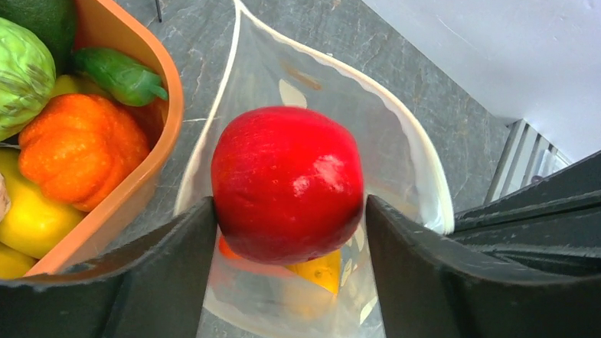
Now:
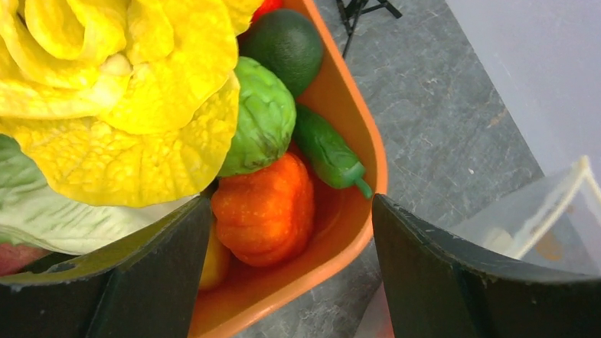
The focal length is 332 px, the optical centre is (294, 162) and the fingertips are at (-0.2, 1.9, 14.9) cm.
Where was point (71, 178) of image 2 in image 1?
out of view
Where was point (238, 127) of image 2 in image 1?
out of view
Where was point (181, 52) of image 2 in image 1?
out of view
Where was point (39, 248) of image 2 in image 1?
out of view
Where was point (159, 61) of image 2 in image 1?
out of view
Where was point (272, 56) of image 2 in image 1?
out of view
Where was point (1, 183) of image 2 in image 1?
out of view
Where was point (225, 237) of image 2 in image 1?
[48, 195]
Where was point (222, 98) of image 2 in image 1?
out of view
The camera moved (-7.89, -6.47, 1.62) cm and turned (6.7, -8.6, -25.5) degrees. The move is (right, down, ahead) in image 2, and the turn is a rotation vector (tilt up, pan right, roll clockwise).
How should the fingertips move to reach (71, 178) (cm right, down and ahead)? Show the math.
Same point in image 1: out of view, so can't triangulate
Estimated depth: about 13.0 cm
Right of the camera = (x - centre x) * depth / focal length = (71 - 294) * 13.0 / 332 = -8.7 cm
Down from the camera = (y - centre y) * depth / focal length = (178 - 162) * 13.0 / 332 = 0.6 cm
Offset = (right, down, depth) - fingertips = (-8.7, 0.6, 13.0) - (-0.2, 1.9, 14.9) = (-8.5, -1.3, -1.9) cm
Between the fingers? no
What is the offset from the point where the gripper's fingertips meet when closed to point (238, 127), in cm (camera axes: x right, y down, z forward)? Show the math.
Same point in image 1: out of view, so can't triangulate
Estimated depth: about 16.6 cm
Right of the camera = (x - centre x) * depth / focal length = (238 - 294) * 16.6 / 332 = -2.8 cm
Down from the camera = (y - centre y) * depth / focal length = (127 - 162) * 16.6 / 332 = -1.8 cm
Offset = (right, down, depth) - fingertips = (-2.8, -1.8, 16.6) - (-0.2, 1.9, 14.9) = (-2.6, -3.7, 1.7) cm
Between the fingers? no
